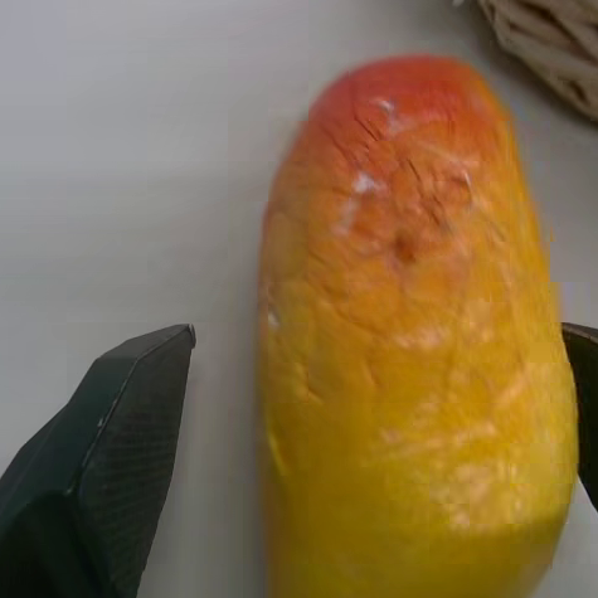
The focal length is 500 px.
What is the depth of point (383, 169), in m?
0.075
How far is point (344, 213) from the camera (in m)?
0.069
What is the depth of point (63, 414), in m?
0.064
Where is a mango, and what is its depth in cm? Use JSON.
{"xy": [418, 406], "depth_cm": 6.2}
